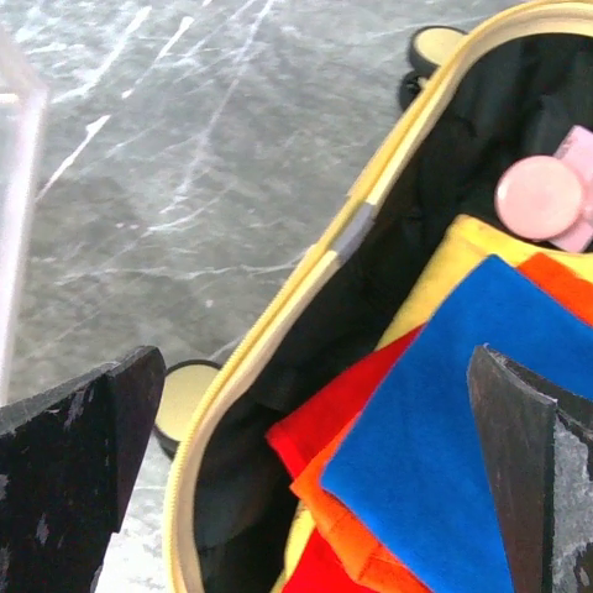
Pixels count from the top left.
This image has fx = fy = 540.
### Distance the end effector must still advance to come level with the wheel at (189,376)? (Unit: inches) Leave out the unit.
3.2

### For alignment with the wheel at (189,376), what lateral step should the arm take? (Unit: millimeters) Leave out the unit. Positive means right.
-79

